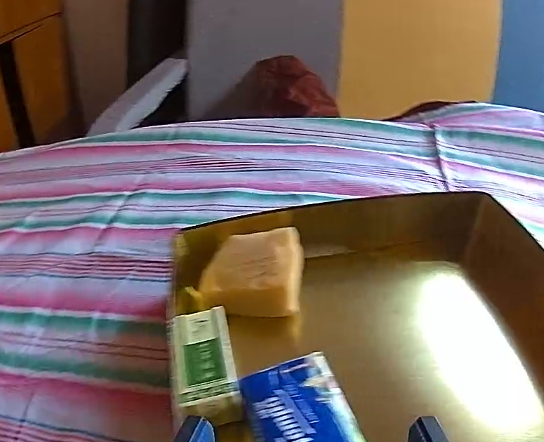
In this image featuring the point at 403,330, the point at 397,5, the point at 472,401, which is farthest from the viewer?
the point at 397,5

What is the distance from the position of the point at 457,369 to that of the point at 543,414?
72 mm

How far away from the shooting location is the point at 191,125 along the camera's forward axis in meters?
0.584

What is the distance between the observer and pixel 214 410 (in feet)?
0.748

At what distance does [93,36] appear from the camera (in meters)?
1.283

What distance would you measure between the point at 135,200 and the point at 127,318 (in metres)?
0.175

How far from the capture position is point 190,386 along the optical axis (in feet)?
0.764

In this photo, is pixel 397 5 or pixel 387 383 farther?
pixel 397 5

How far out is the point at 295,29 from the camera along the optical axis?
978 millimetres

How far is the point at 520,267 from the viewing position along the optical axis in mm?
315

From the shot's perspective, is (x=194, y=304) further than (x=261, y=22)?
No

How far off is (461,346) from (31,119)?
123.0 centimetres

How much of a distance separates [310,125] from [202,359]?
0.401m

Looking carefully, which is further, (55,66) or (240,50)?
(55,66)

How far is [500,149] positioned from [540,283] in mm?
299

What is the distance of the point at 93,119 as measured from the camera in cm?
143.2

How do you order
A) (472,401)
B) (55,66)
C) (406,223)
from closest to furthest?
(472,401) < (406,223) < (55,66)

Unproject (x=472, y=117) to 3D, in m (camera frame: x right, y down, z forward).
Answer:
(0.293, -0.168, 0.588)

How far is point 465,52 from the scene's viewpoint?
3.052ft

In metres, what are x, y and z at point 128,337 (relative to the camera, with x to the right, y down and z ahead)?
(-0.111, 0.085, 0.309)

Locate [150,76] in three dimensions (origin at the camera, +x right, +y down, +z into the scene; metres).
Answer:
(-0.281, -0.344, 0.939)

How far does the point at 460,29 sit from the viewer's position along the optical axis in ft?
2.988

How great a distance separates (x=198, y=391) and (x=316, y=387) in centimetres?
6.8
